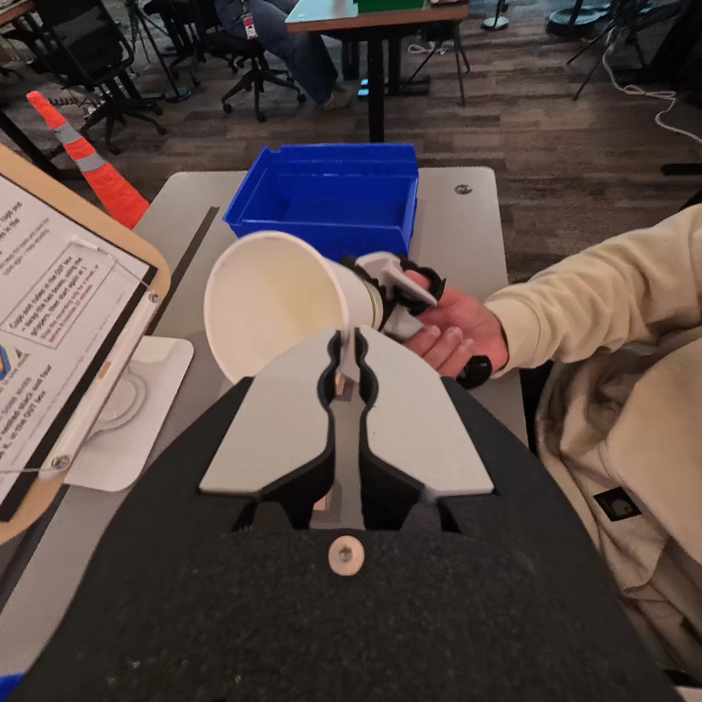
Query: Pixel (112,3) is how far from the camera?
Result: around 441.7 centimetres
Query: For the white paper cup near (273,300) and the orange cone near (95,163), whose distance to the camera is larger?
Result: the orange cone
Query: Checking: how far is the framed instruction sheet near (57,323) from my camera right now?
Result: around 29.1 centimetres
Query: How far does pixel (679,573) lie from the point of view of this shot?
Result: around 34.6 centimetres
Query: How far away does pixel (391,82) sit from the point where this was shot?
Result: around 227.3 centimetres
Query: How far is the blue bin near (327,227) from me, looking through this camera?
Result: around 43.5 centimetres
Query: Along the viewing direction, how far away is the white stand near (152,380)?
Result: around 45.0 centimetres
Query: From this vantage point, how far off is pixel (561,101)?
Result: around 204.1 centimetres
